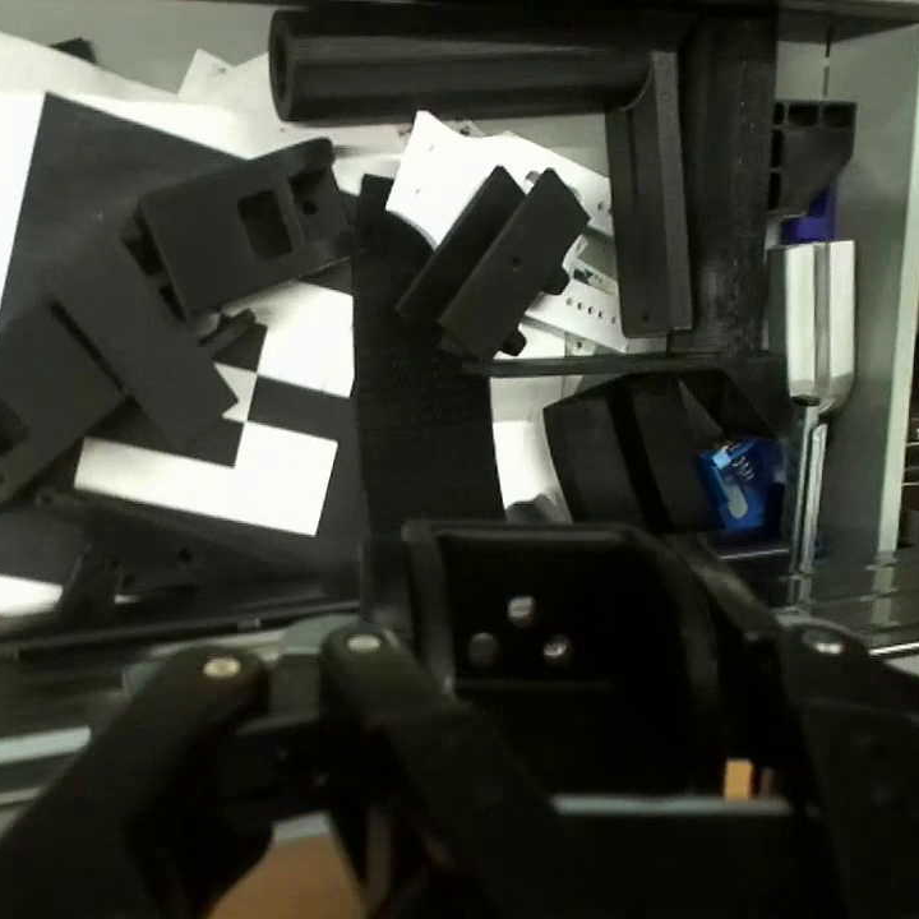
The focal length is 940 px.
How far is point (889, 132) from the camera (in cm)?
41.7
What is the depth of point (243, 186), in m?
0.340
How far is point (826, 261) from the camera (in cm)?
42.8
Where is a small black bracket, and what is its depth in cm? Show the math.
Pixel: (493, 263)
Edge pixels: (452, 227), (541, 291)
Size in the image = √((541 − 452)² + (291 − 227)²) = 110 px
True size ≈ 4.7 cm
Depth = focal length × true size ÷ size in the image = 940 × 4.7 ÷ 110 = 40.2 cm
